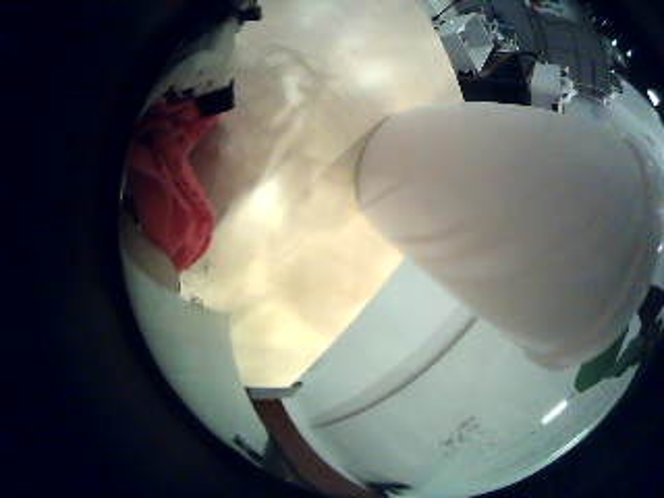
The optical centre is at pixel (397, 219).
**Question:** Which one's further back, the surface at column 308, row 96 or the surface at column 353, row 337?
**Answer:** the surface at column 353, row 337

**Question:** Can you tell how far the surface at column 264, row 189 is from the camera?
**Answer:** 10.0 cm

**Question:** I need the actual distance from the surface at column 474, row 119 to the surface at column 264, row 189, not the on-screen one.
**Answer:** 15.6 cm

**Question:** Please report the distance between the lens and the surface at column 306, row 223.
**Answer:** 13.5 cm

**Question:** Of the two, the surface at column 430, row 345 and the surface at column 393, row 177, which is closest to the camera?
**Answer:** the surface at column 393, row 177

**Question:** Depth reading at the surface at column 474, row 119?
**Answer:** 7.2 cm

